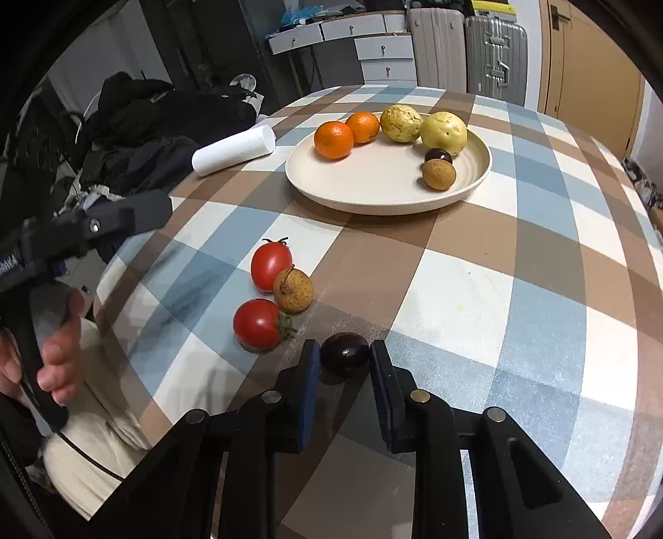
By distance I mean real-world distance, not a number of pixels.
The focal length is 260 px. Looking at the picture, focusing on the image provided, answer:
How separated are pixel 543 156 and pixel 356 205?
28.1cm

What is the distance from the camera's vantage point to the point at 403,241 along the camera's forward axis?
183mm

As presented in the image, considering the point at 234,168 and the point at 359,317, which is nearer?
the point at 359,317

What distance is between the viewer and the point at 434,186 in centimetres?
19.7

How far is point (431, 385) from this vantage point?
0.413 feet

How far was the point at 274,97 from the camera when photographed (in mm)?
1536

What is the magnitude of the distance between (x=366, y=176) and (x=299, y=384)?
0.208 m

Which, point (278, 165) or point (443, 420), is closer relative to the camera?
point (443, 420)

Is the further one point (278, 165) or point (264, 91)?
point (264, 91)

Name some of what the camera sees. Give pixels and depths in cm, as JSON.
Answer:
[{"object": "brown longan", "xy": [439, 174], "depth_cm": 18.6}, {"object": "cream plate", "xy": [373, 195], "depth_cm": 21.3}]

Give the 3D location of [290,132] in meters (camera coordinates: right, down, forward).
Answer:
(-0.087, -0.257, 0.359)

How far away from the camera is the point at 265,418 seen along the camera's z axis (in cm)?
6.9

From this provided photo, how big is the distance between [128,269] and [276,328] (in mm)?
271

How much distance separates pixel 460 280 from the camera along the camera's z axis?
156 millimetres

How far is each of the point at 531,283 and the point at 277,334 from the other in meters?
0.173

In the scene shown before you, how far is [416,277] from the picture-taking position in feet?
0.539

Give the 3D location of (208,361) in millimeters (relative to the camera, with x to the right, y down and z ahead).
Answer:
(-97, 53, 159)

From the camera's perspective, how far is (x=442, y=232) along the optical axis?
18.1cm
